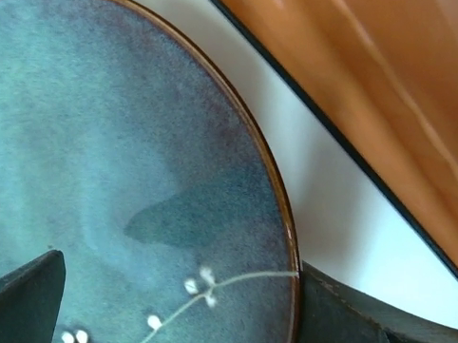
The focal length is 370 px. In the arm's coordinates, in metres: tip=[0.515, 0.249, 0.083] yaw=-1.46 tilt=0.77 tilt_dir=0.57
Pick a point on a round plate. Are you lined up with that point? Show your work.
Round plate: pixel (75, 130)
Where the gripper would land if lowered straight down: (171, 253)
Error right in the picture ≈ -0.047 m
Error up in the picture ≈ 0.048 m
Picture right, in the arm's axes = (cos(yaw), sin(yaw)) = (cos(-1.46), sin(-1.46)) = (0.111, -0.994)
Picture up, in the arm's axes = (-sin(yaw), cos(yaw)) = (0.994, 0.111)
Move = error right × picture right + error up × picture up = -0.047 × (0.111, -0.994) + 0.048 × (0.994, 0.111) = (0.042, 0.052) m
New position = tip + move = (0.515, 0.249) + (0.042, 0.052) = (0.557, 0.301) m
Length of the move = √(0.042² + 0.052²) = 0.067 m
Lined up (within 0.02 m)? 0.067 ≥ 0.02, so no
